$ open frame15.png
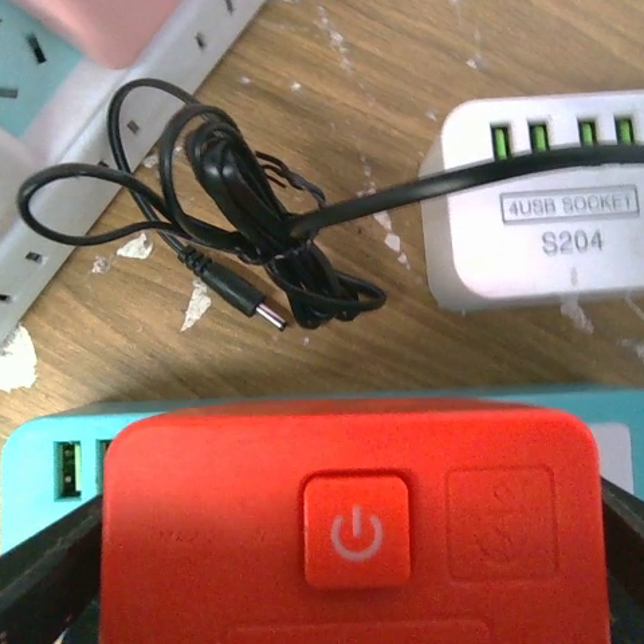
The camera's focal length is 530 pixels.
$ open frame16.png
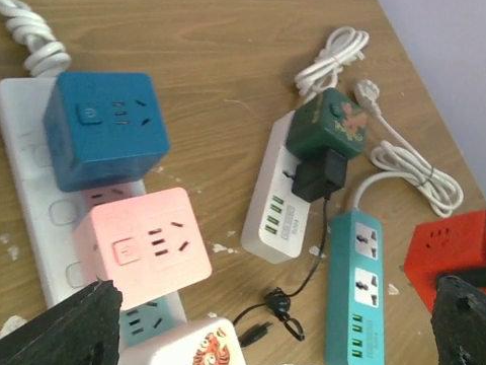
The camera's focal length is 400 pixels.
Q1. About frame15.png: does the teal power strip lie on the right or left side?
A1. left

